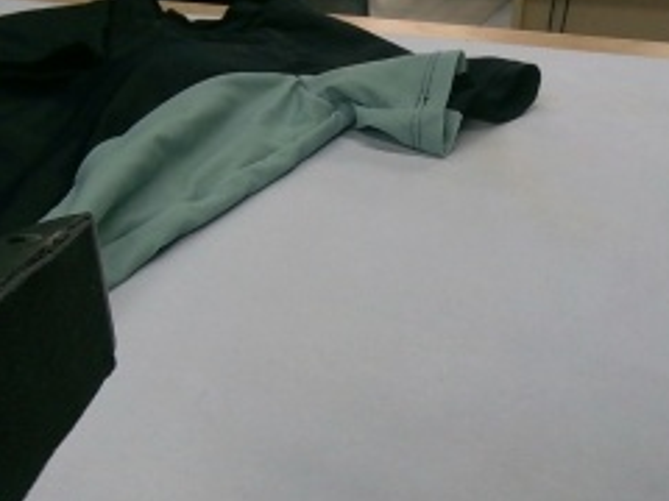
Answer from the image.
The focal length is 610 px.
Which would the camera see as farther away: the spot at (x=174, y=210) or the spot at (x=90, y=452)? spot at (x=174, y=210)
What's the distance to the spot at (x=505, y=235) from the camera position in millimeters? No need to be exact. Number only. 232
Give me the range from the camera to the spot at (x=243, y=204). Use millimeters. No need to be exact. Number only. 265
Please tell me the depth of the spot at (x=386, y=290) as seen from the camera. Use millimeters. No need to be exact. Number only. 212
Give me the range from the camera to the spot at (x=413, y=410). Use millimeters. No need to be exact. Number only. 168
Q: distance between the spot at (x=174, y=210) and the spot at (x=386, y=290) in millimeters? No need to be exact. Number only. 94
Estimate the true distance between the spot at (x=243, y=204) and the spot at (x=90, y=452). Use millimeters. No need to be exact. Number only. 126
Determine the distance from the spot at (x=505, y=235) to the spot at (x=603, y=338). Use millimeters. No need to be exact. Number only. 61
